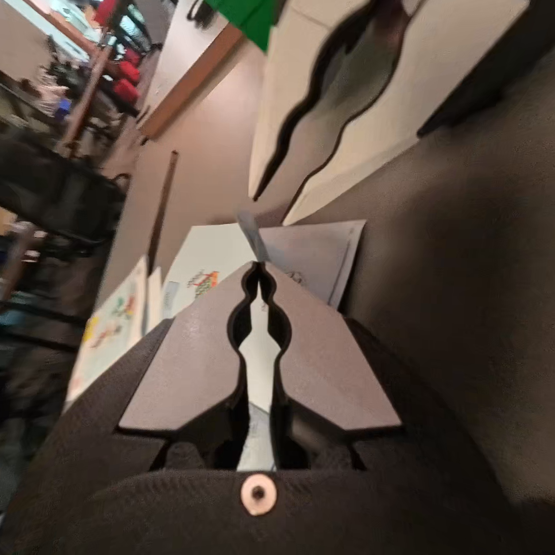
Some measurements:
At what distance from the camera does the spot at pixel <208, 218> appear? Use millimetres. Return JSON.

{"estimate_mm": 309}

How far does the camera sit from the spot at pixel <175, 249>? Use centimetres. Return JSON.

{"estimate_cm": 33.4}

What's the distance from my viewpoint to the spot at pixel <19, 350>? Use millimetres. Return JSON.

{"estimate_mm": 4110}

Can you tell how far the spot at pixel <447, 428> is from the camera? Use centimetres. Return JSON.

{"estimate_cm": 6.5}

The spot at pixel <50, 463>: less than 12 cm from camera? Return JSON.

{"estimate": true}

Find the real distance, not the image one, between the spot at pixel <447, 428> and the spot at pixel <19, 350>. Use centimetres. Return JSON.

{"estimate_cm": 572.4}

